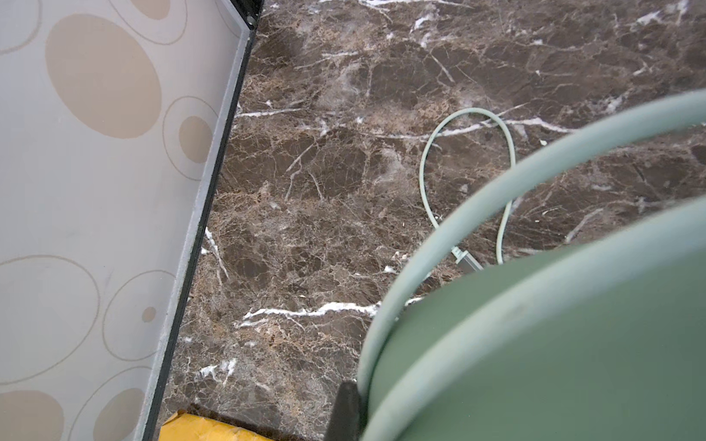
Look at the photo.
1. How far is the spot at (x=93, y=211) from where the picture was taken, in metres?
0.305 m
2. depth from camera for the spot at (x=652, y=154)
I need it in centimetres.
24.5 cm
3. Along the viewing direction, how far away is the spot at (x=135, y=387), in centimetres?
35.7 cm
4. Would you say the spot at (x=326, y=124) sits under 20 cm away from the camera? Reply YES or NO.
NO
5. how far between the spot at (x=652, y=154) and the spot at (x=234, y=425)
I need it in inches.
18.0 in
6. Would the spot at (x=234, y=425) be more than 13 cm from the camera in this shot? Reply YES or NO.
YES
